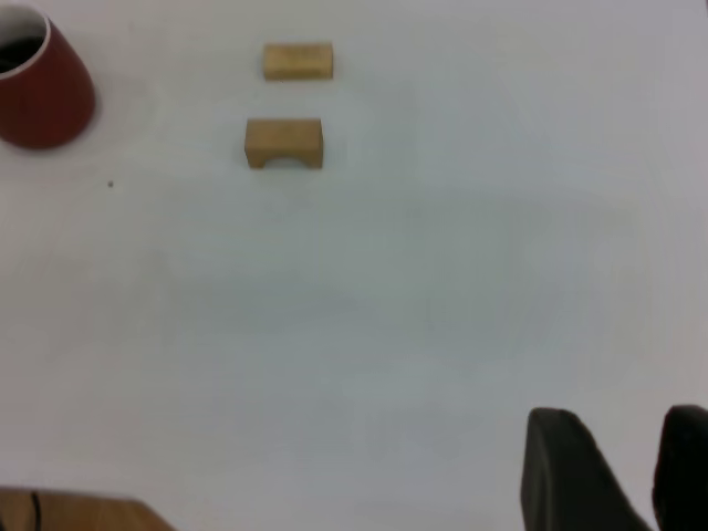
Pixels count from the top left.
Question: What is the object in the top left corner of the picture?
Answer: It is a dark red cup with a pale rim and dark contents.

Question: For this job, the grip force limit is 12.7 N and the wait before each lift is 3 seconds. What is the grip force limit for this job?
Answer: The grip force limit is 12.7 N.

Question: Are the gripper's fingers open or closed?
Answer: Open

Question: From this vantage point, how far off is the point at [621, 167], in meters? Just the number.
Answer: 0.545

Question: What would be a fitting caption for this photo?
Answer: A robot gripper hovers over a pale tabletop with two wooden blocks and a dark red cup.

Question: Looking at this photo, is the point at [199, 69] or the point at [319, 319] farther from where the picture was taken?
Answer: point at [199, 69]

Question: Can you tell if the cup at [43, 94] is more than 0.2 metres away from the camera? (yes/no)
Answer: yes

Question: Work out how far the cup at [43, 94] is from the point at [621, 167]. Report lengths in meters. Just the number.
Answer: 0.450

